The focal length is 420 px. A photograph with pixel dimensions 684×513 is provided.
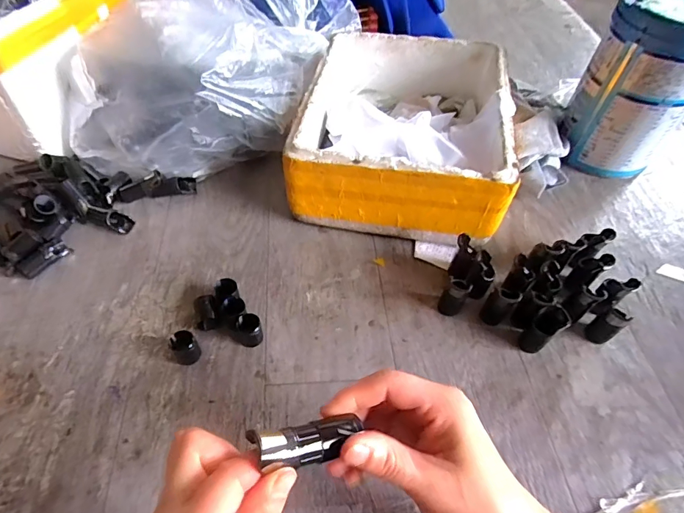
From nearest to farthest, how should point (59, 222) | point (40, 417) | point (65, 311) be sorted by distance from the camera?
point (40, 417)
point (65, 311)
point (59, 222)

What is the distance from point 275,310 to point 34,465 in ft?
0.781

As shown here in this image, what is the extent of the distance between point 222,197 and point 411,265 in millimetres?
248

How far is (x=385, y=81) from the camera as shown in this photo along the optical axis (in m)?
0.616

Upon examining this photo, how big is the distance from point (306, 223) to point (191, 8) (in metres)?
0.262

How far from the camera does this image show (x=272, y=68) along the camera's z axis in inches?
20.80

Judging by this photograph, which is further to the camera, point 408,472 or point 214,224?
point 214,224

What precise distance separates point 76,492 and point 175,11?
468 mm

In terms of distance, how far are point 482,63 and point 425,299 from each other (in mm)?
344

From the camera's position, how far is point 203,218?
0.496m

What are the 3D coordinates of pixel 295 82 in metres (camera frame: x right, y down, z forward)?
(-0.060, -0.222, 0.542)

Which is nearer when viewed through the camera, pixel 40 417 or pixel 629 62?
pixel 40 417

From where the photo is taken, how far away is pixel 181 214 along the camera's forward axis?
0.496 m

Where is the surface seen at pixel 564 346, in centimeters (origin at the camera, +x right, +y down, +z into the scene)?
(21.5, 8.8, 41.4)

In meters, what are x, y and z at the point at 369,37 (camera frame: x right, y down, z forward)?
(0.036, -0.299, 0.588)

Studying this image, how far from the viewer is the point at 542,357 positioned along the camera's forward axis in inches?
15.99

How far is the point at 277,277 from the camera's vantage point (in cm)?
45.0

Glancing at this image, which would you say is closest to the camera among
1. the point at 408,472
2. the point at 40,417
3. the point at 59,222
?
the point at 408,472

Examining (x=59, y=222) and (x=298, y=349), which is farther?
(x=59, y=222)

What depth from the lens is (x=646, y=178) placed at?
0.581 metres

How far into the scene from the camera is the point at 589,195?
21.98 inches

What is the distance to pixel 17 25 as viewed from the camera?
447 mm

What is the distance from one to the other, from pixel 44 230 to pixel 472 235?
1.543 feet
